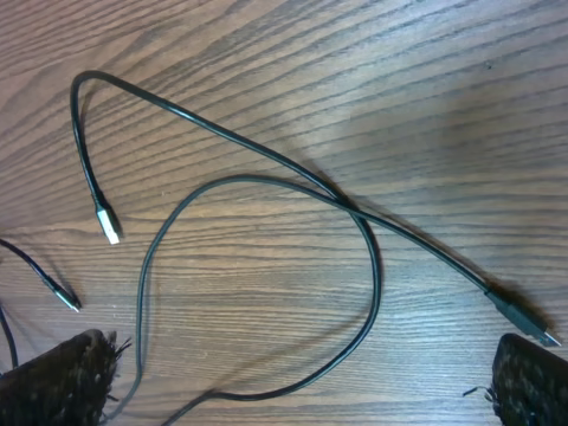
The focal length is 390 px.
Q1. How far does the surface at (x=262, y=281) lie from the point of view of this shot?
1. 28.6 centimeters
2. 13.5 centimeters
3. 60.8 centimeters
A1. 1

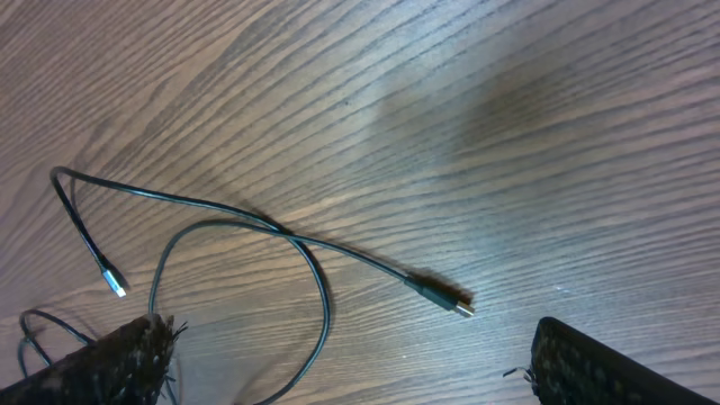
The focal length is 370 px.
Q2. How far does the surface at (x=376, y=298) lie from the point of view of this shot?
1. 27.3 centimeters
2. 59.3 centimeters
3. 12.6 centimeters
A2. 1

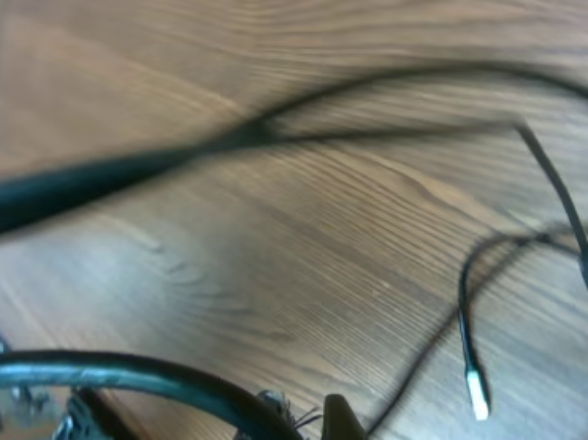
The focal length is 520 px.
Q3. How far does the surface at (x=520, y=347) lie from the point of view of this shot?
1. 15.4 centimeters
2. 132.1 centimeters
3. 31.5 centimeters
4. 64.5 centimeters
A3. 3

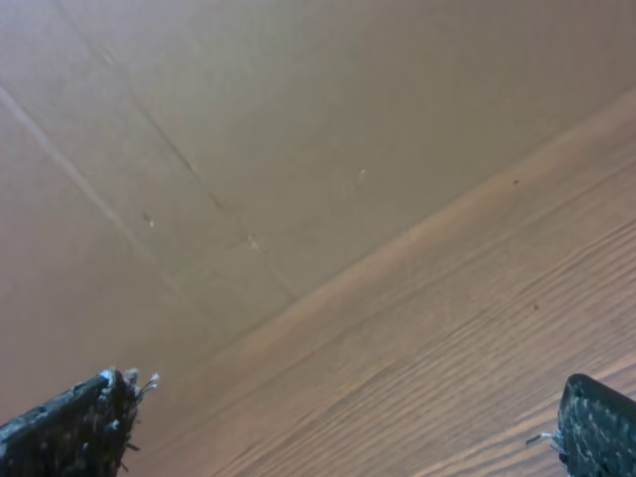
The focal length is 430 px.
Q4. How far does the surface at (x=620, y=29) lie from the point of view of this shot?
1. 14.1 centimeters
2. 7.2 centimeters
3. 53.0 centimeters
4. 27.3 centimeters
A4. 3

